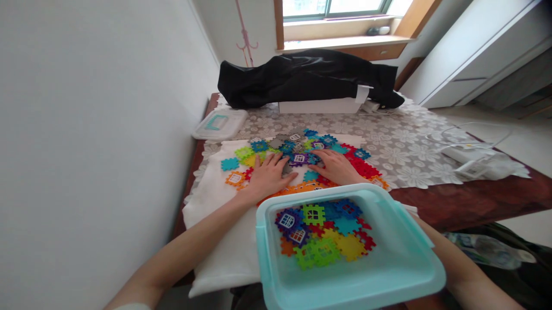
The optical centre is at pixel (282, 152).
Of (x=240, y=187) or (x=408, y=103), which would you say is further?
(x=408, y=103)

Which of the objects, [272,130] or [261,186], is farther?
[272,130]

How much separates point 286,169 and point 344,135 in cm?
27.2

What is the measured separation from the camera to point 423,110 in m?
0.626

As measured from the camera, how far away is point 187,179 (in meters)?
0.426

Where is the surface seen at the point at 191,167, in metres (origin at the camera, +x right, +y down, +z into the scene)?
(-0.302, 0.067, 0.452)

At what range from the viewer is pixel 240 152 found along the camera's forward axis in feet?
1.470

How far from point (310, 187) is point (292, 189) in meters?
0.047

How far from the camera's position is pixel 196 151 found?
499mm

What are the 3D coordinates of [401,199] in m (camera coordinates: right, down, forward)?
(0.315, 0.165, 0.361)

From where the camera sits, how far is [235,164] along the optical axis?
0.421m

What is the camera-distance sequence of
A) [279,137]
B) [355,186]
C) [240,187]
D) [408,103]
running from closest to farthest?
[355,186], [240,187], [279,137], [408,103]

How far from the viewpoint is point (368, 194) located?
275 mm

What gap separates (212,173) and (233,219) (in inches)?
7.53

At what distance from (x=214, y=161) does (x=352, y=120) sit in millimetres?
581

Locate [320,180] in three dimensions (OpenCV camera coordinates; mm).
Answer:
(107, 106, 387)

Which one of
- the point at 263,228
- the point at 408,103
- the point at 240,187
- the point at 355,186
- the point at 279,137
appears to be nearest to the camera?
the point at 263,228

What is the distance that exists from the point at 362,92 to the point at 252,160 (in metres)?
0.491

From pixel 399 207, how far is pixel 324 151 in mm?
220

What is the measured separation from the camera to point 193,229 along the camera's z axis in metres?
0.261

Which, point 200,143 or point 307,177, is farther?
point 200,143

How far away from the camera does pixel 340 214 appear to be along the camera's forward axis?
0.305m

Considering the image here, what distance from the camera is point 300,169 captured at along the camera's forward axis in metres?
0.420
